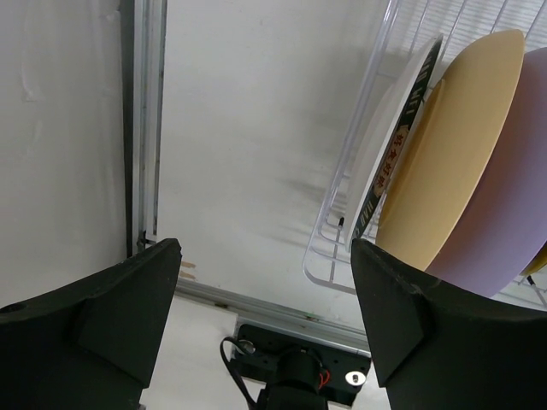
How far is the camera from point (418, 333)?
80 millimetres

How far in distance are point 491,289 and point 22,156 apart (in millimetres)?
395

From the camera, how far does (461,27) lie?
311 millimetres

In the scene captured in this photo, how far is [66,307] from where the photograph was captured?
0.074 metres

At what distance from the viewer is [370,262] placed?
0.120 metres

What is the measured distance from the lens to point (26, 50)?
0.961 feet

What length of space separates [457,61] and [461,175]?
99 millimetres

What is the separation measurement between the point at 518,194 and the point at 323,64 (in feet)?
0.779

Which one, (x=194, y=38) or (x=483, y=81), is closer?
(x=483, y=81)

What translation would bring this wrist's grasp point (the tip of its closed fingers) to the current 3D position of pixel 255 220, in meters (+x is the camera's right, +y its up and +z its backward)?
(-0.020, 0.002, -0.281)

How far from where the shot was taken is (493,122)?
0.544 feet

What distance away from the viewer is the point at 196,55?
0.364m

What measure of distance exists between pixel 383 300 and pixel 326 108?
0.292 metres

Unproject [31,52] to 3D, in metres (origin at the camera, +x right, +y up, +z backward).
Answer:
(-0.220, 0.141, -0.297)

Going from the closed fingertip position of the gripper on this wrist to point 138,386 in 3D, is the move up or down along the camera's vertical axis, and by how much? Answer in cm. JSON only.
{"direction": "down", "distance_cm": 4.0}

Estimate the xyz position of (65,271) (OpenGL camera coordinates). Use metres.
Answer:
(-0.260, -0.076, -0.409)

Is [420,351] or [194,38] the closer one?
[420,351]

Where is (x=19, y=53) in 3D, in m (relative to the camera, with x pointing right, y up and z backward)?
(-0.221, 0.135, -0.286)

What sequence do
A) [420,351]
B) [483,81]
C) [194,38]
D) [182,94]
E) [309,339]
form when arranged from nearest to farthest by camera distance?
1. [420,351]
2. [483,81]
3. [194,38]
4. [182,94]
5. [309,339]

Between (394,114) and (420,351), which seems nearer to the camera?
(420,351)

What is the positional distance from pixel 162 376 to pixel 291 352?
0.834ft

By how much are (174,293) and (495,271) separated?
433mm

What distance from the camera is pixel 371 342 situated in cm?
12.0

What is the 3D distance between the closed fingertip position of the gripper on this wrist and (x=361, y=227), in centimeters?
9.9

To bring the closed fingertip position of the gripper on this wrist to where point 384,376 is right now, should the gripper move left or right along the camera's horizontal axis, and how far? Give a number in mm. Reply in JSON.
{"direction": "right", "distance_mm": 41}

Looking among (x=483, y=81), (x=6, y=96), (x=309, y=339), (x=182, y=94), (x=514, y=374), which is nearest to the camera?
(x=514, y=374)

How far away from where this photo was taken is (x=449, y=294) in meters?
0.084
